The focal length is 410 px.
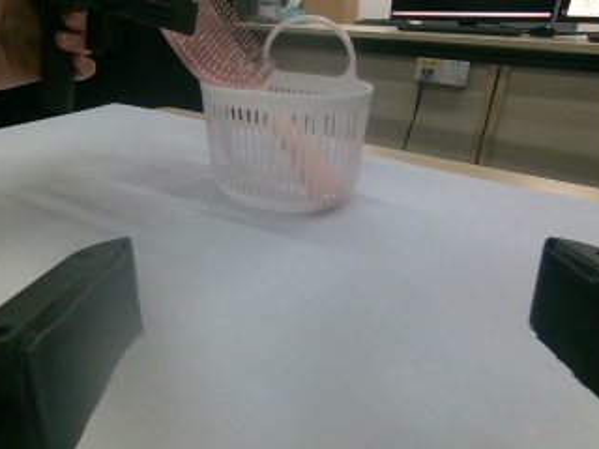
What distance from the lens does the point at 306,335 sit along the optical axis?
0.684 ft

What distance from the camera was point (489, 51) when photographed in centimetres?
126.5

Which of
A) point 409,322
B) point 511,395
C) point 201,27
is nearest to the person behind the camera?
point 511,395

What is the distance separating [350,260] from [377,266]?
17 millimetres

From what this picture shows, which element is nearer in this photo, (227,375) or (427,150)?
(227,375)

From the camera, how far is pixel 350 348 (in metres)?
0.201

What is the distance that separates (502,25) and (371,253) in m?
1.663

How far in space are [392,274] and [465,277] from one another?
4.5 cm

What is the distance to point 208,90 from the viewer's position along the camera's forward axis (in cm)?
30.8

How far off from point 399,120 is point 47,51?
1.350m

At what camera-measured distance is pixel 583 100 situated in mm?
1228

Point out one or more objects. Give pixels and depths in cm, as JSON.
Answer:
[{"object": "white basket", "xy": [285, 148], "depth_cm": 29.2}]

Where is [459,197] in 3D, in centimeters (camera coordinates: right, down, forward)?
(14.2, -2.4, 36.2)

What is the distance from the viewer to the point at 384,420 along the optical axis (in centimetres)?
16.7

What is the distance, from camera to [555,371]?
0.627ft

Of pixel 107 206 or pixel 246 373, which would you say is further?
pixel 107 206

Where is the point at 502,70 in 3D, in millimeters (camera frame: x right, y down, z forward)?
(649, -494, 1295)

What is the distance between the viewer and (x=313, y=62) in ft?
5.180
